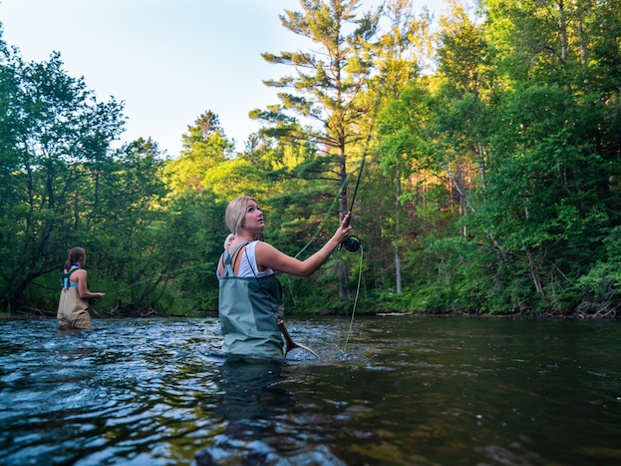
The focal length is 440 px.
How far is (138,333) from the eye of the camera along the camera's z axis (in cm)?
942

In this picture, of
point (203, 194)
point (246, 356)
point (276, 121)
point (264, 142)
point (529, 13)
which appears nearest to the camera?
point (246, 356)

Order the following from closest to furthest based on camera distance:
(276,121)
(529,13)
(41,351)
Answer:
(41,351) < (529,13) < (276,121)

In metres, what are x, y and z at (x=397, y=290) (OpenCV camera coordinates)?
(5.12, 3.41, 25.81)

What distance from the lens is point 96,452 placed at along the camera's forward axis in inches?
83.3

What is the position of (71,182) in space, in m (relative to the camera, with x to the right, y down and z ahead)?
(-9.87, -2.10, 18.14)

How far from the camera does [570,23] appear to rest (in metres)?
19.2

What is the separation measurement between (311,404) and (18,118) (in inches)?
699

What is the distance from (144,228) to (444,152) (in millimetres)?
14707

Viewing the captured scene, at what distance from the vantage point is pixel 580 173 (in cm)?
1652

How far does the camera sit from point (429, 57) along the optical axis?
2727cm

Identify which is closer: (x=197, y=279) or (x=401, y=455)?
(x=401, y=455)

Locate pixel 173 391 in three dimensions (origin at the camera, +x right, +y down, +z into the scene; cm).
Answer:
(-109, 126, 350)

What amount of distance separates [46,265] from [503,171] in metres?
17.3

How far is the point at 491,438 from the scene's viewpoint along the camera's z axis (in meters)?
2.31

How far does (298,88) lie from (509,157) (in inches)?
543

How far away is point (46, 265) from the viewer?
16.1m

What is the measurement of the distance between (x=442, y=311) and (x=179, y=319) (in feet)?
39.5

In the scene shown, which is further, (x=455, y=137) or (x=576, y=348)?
(x=455, y=137)

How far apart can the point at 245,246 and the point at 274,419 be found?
1.91 m

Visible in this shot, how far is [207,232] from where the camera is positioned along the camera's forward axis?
101 feet

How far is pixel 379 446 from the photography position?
2.20 m

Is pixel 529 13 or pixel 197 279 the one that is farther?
pixel 197 279
